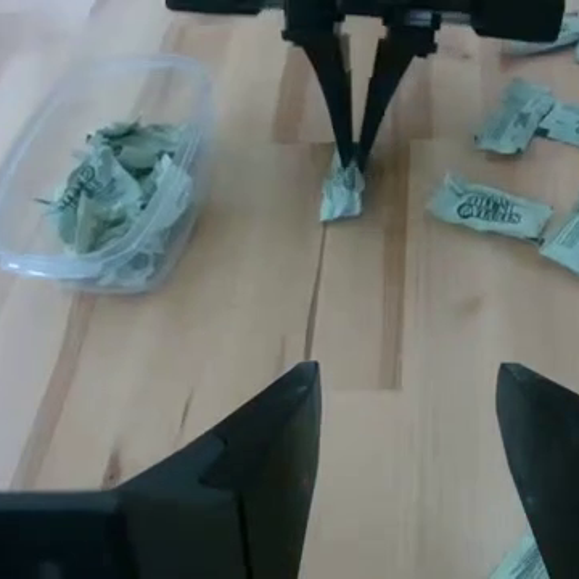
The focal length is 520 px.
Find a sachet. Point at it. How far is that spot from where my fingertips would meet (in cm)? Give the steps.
Where the fingertips would meet: at (411, 385), depth ~ 11.0 cm
Sachet: at (343, 190), depth ~ 28.8 cm
Forward = object depth - fingertip depth = 28.8 - 11.0 = 17.8 cm
Right of the fingertips ~ -2.1 cm
Down from the fingertips ~ -7.6 cm
Straight-line distance = sqrt(forward**2 + right**2 + down**2) = sqrt(17.8**2 + (-2.1)**2 + (-7.6)**2) = 19.5 cm
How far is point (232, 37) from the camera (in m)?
0.379
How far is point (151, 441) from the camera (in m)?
0.237
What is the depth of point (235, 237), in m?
0.289
